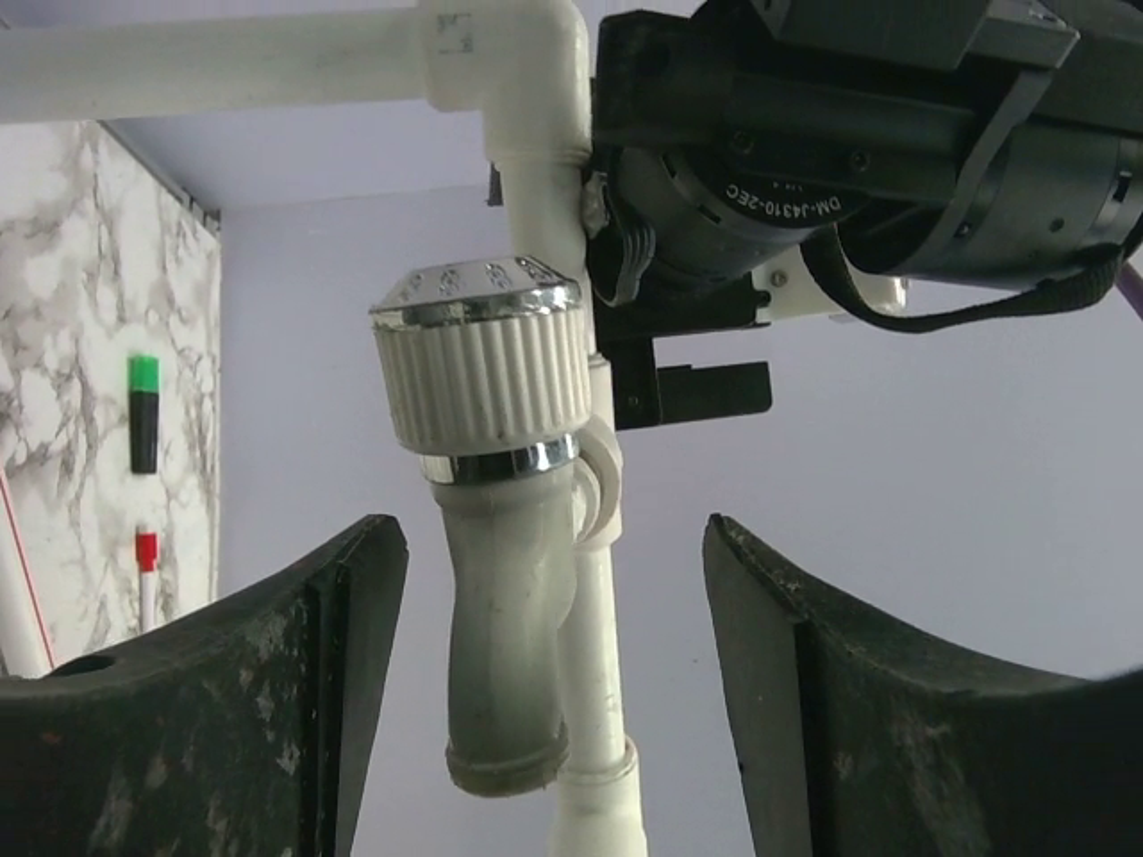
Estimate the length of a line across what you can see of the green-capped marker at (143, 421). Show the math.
Actual size ≈ 10.5 cm
Edges: (143, 356), (143, 474)
Size in the image = 474 − 356 = 118 px
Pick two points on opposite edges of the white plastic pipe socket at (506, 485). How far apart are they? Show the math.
Actual size ≈ 8.4 cm
Edges: (469, 264), (556, 772)
Size in the image = √((556 − 469)² + (772 − 264)²) = 515 px
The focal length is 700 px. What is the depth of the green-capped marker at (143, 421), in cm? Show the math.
Distance from the camera = focal length × actual size / size in the image = 700 × 10.5 / 118 = 62.3 cm
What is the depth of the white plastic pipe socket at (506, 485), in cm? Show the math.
Distance from the camera = focal length × actual size / size in the image = 700 × 8.4 / 515 = 11.4 cm
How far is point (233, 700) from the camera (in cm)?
7.6
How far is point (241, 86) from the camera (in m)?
0.210
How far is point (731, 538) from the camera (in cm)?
12.0
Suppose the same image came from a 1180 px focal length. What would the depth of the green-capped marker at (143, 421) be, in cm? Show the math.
Distance from the camera = focal length × actual size / size in the image = 1180 × 10.5 / 118 = 105.0 cm
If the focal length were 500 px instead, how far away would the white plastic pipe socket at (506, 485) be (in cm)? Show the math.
Distance from the camera = focal length × actual size / size in the image = 500 × 8.4 / 515 = 8.2 cm
